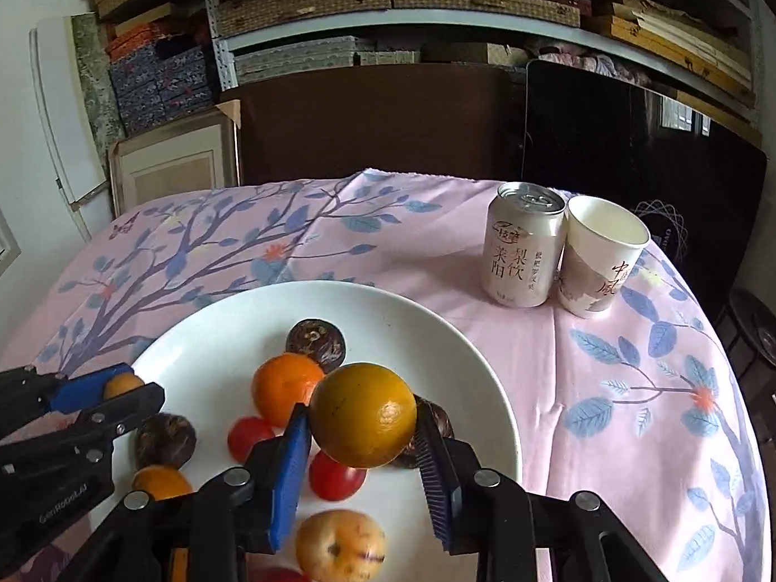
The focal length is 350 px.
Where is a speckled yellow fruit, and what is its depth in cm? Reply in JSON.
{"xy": [362, 410], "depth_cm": 10.3}
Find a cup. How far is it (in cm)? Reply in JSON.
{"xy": [605, 238], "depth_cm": 18.7}
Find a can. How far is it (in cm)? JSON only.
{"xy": [527, 218], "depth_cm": 21.2}
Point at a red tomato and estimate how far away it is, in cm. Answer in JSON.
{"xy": [331, 481], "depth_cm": 15.5}
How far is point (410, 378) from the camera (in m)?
0.217
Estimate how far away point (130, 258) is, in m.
0.386
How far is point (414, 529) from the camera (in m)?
0.154
